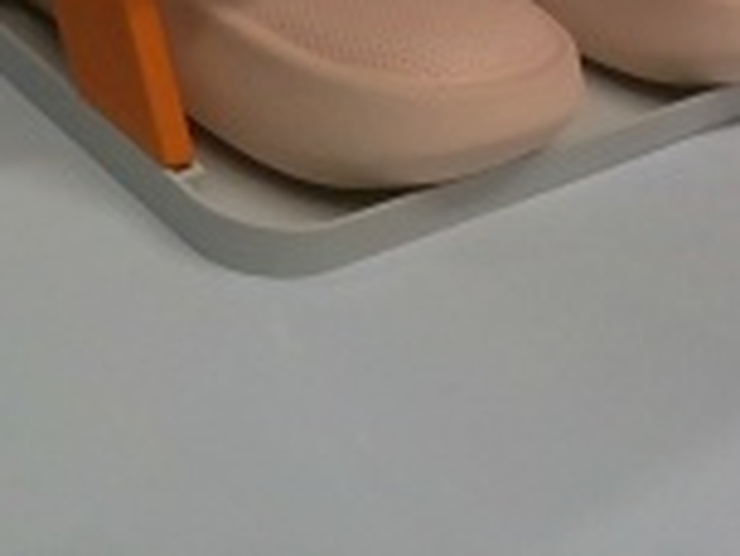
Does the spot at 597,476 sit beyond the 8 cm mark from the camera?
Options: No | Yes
Yes

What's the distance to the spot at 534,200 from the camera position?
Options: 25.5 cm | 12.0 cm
25.5 cm

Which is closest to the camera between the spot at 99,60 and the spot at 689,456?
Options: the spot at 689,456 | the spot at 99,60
the spot at 689,456

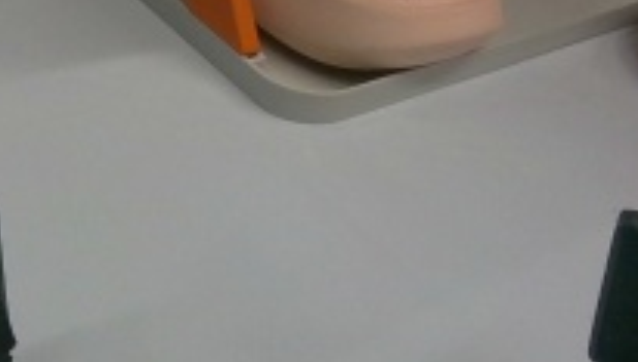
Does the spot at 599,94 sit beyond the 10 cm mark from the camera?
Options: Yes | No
Yes

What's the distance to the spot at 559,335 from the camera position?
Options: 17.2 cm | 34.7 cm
17.2 cm

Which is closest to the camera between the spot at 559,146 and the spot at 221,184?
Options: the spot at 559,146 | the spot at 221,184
the spot at 221,184

